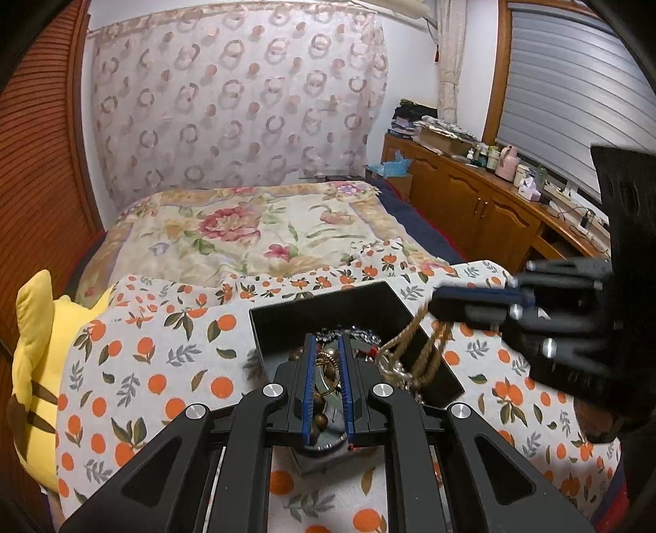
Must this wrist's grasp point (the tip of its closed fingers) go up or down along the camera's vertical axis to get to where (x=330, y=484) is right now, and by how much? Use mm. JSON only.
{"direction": "down", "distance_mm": 119}

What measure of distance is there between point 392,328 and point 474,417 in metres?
0.174

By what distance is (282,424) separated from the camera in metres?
0.069

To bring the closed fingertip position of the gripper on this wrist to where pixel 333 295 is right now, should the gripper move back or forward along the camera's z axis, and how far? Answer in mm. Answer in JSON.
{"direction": "forward", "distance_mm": 87}

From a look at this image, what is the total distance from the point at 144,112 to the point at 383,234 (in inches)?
71.88

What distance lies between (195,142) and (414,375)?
1.961 m

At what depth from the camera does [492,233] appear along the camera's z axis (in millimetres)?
1227

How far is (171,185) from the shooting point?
1.574 metres

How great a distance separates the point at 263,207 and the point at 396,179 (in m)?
1.095

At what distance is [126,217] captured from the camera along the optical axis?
0.830m

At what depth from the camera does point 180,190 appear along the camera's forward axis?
3.547ft

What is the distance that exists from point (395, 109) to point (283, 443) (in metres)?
2.398

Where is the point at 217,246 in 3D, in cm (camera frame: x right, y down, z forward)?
(-38.1, -11.3, 80.9)

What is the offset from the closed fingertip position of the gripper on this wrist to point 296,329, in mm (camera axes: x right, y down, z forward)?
(-28, 9, 90)

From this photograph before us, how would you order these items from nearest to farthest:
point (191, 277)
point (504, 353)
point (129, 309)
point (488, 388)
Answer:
point (488, 388), point (504, 353), point (129, 309), point (191, 277)

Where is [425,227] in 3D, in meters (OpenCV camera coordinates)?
(0.441, -0.234, 1.062)

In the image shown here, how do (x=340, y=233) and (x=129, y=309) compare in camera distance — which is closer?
(x=129, y=309)

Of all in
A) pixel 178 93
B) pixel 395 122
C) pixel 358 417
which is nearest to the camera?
pixel 358 417

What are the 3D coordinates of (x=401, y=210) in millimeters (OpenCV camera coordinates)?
(357, -333, 1164)

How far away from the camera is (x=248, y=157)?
67.00 inches

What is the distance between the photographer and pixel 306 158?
187.0 cm

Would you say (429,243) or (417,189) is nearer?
(429,243)

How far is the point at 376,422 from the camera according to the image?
0.228 feet

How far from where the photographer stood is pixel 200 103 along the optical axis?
1286 mm

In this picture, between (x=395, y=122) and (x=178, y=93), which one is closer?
(x=178, y=93)

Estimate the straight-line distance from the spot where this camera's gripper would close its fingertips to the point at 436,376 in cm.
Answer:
11.1

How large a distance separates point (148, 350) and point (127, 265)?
63.4 cm
